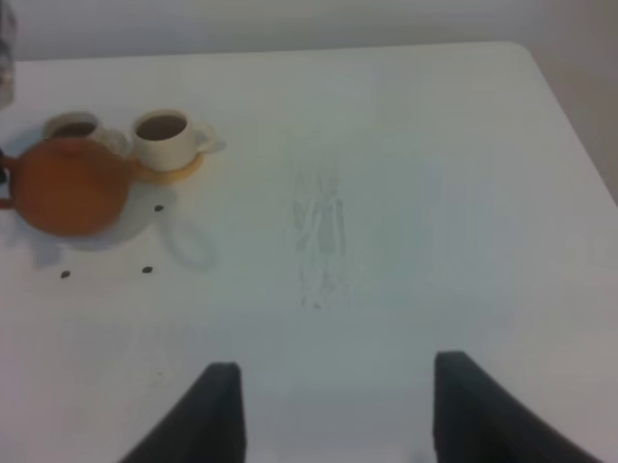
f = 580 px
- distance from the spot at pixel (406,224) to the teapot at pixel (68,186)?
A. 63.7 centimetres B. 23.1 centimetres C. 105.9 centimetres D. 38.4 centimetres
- B.
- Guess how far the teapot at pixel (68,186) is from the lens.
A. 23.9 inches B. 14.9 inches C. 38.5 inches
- B.
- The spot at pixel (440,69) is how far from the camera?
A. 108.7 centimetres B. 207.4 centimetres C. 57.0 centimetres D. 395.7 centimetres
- C.
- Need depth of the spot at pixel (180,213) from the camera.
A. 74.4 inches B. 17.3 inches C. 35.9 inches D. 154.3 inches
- B.
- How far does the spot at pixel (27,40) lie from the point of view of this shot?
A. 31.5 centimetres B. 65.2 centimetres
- B.
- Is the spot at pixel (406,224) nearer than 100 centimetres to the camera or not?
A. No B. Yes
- B.
